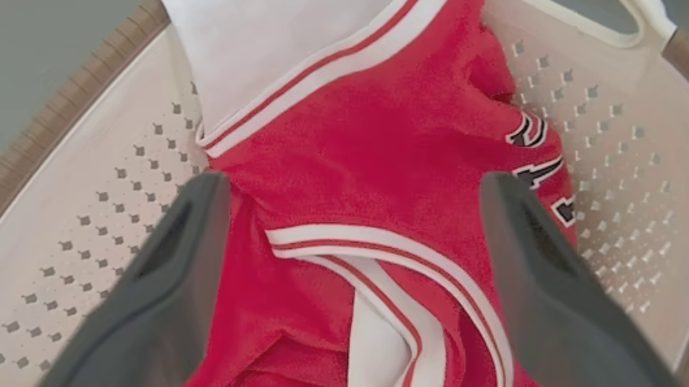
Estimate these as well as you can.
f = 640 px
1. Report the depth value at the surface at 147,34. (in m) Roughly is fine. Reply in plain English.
From where the picture was taken, the surface at 147,34 is about 0.26m away.
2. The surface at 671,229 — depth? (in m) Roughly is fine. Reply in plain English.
The surface at 671,229 appears at a camera distance of 0.24m.
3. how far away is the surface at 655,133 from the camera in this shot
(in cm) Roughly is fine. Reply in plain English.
Seen from the camera, the surface at 655,133 lies at a depth of 24cm.
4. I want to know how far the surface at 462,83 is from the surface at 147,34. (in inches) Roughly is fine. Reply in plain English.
distance from the surface at 462,83 to the surface at 147,34 is roughly 5in
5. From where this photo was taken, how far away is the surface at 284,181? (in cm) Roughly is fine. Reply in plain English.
In camera coordinates, the surface at 284,181 has a depth of 30cm.
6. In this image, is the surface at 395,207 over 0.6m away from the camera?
no
